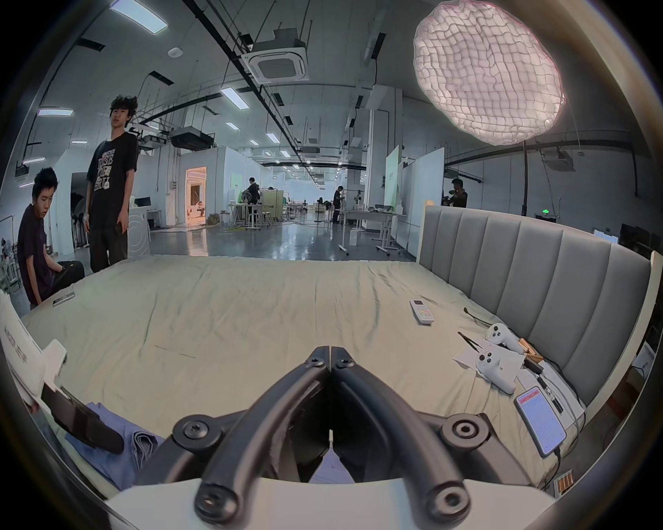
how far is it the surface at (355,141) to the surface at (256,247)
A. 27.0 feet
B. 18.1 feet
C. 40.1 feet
B. 18.1 feet
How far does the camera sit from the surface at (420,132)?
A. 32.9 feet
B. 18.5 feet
B. 18.5 feet
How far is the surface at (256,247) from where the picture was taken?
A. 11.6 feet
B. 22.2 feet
A. 11.6 feet
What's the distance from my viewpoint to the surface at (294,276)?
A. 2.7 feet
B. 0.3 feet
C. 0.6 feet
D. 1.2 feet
A. 2.7 feet
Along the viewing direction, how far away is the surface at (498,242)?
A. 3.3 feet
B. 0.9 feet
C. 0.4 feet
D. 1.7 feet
D. 1.7 feet
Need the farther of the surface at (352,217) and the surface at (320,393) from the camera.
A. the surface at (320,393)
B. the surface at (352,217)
B. the surface at (352,217)
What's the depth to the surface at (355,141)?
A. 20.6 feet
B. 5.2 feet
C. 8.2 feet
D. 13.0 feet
A. 20.6 feet
